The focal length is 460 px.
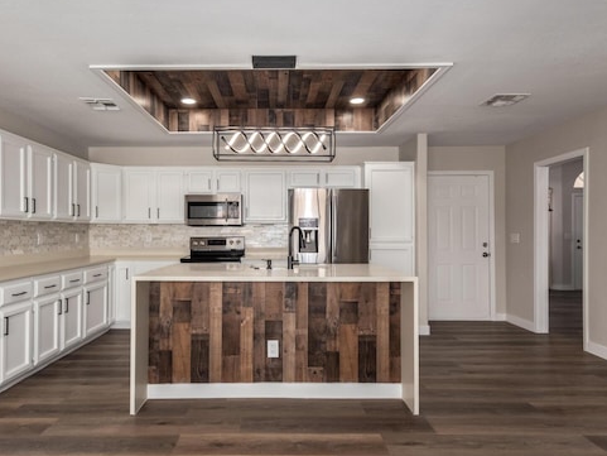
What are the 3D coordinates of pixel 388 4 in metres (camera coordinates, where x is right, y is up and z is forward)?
(0.42, 1.12, 2.30)

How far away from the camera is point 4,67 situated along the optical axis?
10.2 feet

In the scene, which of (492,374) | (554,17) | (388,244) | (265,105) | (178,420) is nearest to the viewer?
(554,17)

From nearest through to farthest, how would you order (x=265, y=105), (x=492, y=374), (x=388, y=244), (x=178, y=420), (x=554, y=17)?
(x=554, y=17)
(x=178, y=420)
(x=492, y=374)
(x=265, y=105)
(x=388, y=244)

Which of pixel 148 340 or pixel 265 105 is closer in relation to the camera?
pixel 148 340

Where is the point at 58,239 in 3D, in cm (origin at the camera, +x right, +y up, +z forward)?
(-286, -13, 528)

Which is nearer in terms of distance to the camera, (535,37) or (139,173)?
(535,37)

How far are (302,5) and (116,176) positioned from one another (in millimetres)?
4260

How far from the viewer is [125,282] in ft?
18.1

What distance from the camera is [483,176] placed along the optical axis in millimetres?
6375

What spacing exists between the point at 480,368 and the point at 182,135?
384 centimetres

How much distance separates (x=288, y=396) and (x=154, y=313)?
115cm

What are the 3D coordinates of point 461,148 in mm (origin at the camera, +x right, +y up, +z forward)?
(2125, 1079, 6336)

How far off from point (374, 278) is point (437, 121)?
2.36 meters

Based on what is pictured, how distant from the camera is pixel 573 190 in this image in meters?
9.12

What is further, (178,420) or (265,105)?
(265,105)

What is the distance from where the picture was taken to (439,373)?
4.00 metres

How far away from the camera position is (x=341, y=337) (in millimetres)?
3438

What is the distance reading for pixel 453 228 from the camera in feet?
20.9

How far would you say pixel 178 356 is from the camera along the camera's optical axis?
3.38m

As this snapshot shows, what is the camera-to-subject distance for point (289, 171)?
5.94 m

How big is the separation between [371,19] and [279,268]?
206 centimetres

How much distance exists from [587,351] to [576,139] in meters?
2.16
